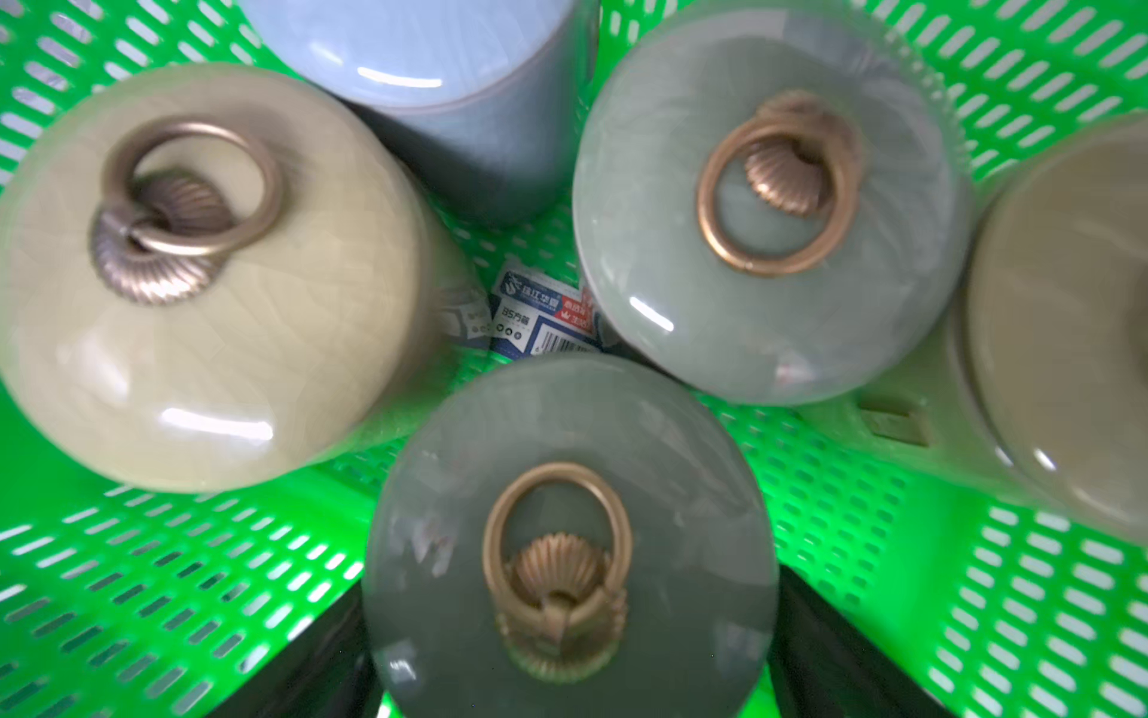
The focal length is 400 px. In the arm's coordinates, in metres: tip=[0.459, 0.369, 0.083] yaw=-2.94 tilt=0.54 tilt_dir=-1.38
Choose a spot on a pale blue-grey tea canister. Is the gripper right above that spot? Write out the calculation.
Pale blue-grey tea canister: at (464, 78)
Going straight down, the gripper lands at: (576, 586)
Error right in the picture ≈ -0.024 m
Error up in the picture ≈ 0.100 m
Picture right, in the arm's axes = (cos(yaw), sin(yaw)) = (cos(-2.94), sin(-2.94)) = (-0.980, -0.200)
Picture up, in the arm's axes = (-sin(yaw), cos(yaw)) = (0.200, -0.980)
Move = error right × picture right + error up × picture up = -0.024 × (-0.980, -0.200) + 0.100 × (0.200, -0.980) = (0.044, -0.093) m
Target = tip + move = (0.459, 0.369) + (0.044, -0.093) = (0.503, 0.276) m
Length of the move = √(0.044² + (-0.093)²) = 0.103 m
Lined up (within 0.02 m)? 0.103 ≥ 0.02, so no
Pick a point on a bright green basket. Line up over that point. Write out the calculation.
Bright green basket: at (157, 594)
Going straight down, the gripper lands at: (576, 586)
Error right in the picture ≈ -0.110 m
Error up in the picture ≈ -0.008 m
Picture right, in the arm's axes = (cos(yaw), sin(yaw)) = (cos(-2.94), sin(-2.94)) = (-0.980, -0.200)
Picture up, in the arm's axes = (-sin(yaw), cos(yaw)) = (0.200, -0.980)
Move = error right × picture right + error up × picture up = -0.110 × (-0.980, -0.200) + (-0.008) × (0.200, -0.980) = (0.106, 0.030) m
Target = tip + move = (0.459, 0.369) + (0.106, 0.030) = (0.565, 0.399) m
Length of the move = √(0.106² + 0.030²) = 0.110 m
Already lined up (within 0.02 m)? 0.110 ≥ 0.02, so no
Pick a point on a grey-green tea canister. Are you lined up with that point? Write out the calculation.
Grey-green tea canister: at (775, 188)
Going straight down, the gripper lands at: (576, 586)
Error right in the picture ≈ 0.031 m
Error up in the picture ≈ 0.074 m
Picture right, in the arm's axes = (cos(yaw), sin(yaw)) = (cos(-2.94), sin(-2.94)) = (-0.980, -0.200)
Picture up, in the arm's axes = (-sin(yaw), cos(yaw)) = (0.200, -0.980)
Move = error right × picture right + error up × picture up = 0.031 × (-0.980, -0.200) + 0.074 × (0.200, -0.980) = (-0.016, -0.079) m
Target = tip + move = (0.459, 0.369) + (-0.016, -0.079) = (0.443, 0.290) m
Length of the move = √((-0.016)² + (-0.079)²) = 0.081 m
Lined up (within 0.02 m)? 0.081 ≥ 0.02, so no
